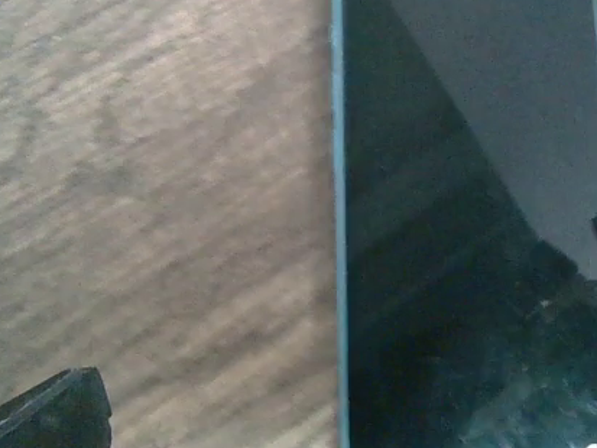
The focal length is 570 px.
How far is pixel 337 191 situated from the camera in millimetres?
133

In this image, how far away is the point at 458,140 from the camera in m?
0.135

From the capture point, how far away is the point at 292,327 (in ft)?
0.438

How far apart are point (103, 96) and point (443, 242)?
0.284ft

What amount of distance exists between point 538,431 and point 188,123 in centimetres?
11.0

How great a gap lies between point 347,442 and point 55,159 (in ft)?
0.297

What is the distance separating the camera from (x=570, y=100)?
5.49 inches

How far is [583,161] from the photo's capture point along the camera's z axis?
0.453ft

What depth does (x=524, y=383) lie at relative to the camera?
0.429 ft

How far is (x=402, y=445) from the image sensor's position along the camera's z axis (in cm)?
12.6

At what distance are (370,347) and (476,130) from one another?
59 mm

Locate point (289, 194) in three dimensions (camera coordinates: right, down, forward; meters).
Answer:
(-0.002, -0.007, 0.137)

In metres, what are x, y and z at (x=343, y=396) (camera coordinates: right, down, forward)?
(0.010, 0.038, 0.127)

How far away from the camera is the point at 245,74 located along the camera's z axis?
5.48 inches

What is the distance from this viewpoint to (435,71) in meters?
0.136

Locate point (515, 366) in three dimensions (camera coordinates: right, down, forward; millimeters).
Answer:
(52, 34, 131)

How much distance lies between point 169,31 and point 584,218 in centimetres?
11.3
